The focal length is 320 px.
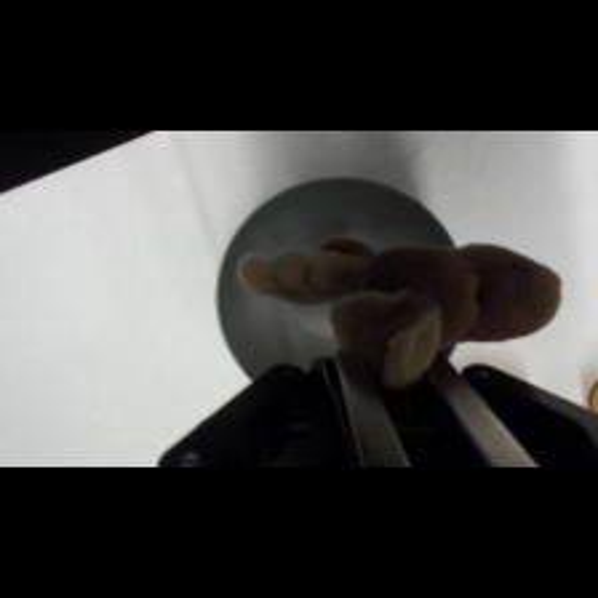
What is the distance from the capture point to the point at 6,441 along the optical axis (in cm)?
36.8

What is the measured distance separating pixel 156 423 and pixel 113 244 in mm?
188

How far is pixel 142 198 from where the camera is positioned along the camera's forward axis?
28.1 centimetres

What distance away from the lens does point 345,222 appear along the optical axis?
0.860 ft

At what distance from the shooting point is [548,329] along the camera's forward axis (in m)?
0.274

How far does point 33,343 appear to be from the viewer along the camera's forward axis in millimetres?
330

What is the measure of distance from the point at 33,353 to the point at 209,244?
0.227 metres

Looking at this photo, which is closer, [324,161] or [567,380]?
[324,161]

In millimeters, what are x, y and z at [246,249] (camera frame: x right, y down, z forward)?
(-40, -40, 240)

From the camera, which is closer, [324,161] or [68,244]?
[324,161]

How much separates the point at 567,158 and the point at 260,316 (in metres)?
0.264

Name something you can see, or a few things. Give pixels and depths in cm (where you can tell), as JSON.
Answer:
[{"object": "round grey bowl", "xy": [273, 246], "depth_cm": 26.5}, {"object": "dark brown deer", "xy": [428, 300]}]

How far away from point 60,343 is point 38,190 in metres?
0.147

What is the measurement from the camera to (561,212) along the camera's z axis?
0.250 meters

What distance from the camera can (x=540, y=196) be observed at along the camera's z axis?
0.248 m

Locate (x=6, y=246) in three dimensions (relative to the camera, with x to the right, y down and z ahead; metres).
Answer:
(-0.278, -0.053, 0.305)

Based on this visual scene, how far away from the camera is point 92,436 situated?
0.355 meters
